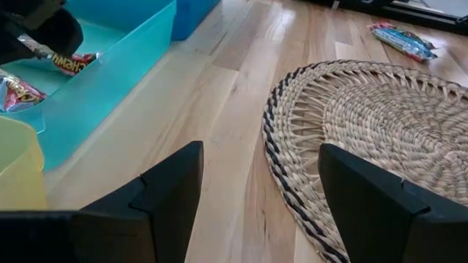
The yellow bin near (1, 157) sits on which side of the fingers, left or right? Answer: Left
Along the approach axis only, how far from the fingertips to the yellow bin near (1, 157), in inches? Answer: Approximately 2.2 in
